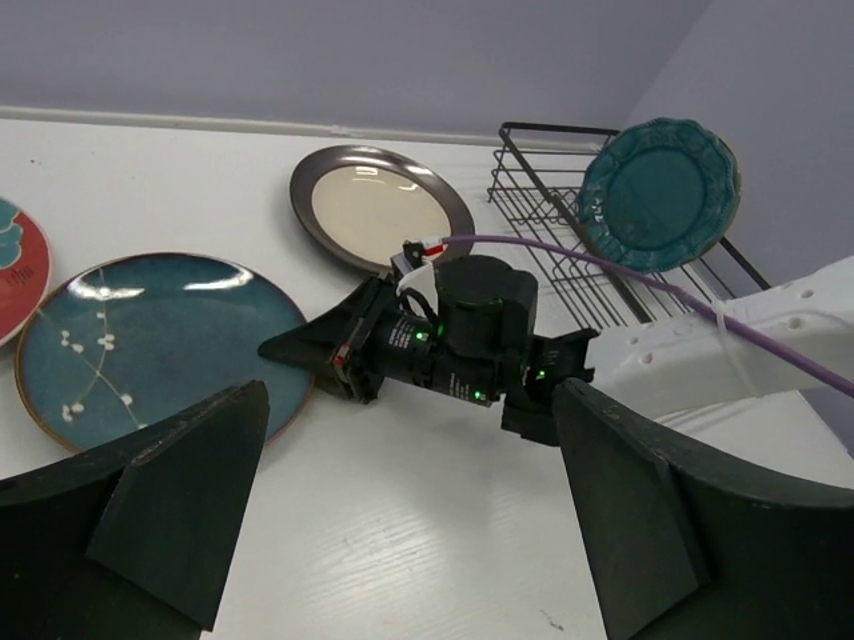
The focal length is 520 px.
### What distance lies between the red plate at (x=24, y=256) and the tips of the gripper? Answer in cm. Just the number.
43.2

### In which direction and by how much should the end effector translate sideways to align with the dark teal plate at (x=143, y=334)? Answer in cm. Just the number. Use signs: + is right.
-22.9

### Given the gripper's current pointing direction, how far ahead of the fingertips is the dark teal plate at (x=143, y=334)? Answer in cm. Just the number.
18.2

